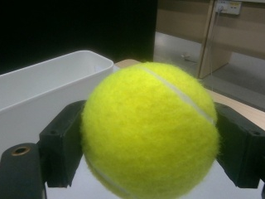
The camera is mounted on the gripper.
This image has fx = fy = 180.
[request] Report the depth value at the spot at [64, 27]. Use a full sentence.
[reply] The distance between the lens and the spot at [64, 27] is 96.0 centimeters.
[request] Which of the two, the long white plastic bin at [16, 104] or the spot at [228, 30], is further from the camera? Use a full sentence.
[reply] Looking at the long white plastic bin at [16, 104] and the spot at [228, 30], the one further back is the spot at [228, 30].
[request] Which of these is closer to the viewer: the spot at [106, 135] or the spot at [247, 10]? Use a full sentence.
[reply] Looking at the spot at [106, 135] and the spot at [247, 10], what sits nearer the lens is the spot at [106, 135].
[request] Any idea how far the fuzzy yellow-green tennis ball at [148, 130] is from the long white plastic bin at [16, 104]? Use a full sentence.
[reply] Taking depth into account, the fuzzy yellow-green tennis ball at [148, 130] and the long white plastic bin at [16, 104] are 18.9 centimeters apart.
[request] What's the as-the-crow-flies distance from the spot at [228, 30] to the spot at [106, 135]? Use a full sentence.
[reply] A straight line from the spot at [228, 30] to the spot at [106, 135] would be 165.4 centimeters long.
